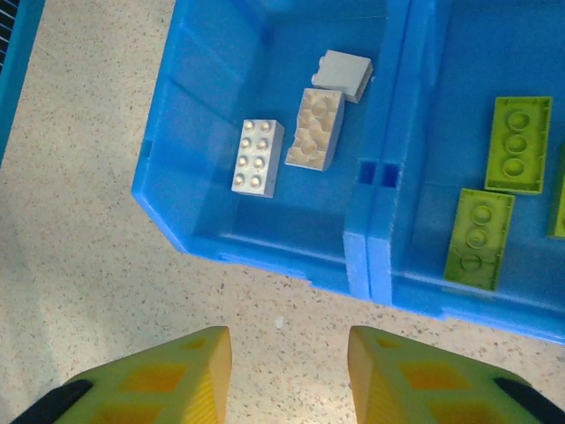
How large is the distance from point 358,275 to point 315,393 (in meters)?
0.136

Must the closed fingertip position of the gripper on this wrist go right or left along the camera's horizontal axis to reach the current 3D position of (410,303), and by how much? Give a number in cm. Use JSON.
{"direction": "right", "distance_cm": 7.1}

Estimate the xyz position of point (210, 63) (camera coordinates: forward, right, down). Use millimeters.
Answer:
(257, -55, -114)

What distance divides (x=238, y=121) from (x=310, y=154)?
0.075 meters

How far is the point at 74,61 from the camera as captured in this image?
17.39 inches

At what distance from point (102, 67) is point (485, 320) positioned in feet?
1.539

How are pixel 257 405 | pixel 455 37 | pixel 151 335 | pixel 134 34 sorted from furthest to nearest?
pixel 134 34 > pixel 151 335 > pixel 257 405 > pixel 455 37

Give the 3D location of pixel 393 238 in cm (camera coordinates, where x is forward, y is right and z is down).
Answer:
(16.3, 5.2, 1.1)

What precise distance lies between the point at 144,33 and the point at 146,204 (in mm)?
280

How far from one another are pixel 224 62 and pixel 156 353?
0.813 ft

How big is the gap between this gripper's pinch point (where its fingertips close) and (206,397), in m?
0.030

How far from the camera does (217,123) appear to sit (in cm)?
27.5

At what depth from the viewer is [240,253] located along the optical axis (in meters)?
0.249

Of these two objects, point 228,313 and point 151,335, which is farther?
point 151,335

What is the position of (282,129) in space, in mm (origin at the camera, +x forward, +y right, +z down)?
(302, -2, -75)

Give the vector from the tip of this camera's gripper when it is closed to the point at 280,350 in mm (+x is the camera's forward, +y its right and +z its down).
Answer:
(193, -4, 77)

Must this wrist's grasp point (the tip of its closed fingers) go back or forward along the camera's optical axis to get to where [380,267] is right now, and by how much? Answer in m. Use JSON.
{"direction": "forward", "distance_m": 0.081}

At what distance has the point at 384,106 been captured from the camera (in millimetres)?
165

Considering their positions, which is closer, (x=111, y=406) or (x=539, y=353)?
(x=111, y=406)

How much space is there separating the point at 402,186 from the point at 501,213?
0.356 feet

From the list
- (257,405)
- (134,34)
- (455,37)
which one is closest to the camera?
(455,37)

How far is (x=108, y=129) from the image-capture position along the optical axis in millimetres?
400

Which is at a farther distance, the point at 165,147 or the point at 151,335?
the point at 151,335

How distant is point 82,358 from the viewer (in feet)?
1.216

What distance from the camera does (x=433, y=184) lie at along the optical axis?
0.827ft

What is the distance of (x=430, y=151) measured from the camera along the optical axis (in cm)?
25.6

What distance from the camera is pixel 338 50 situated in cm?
29.5
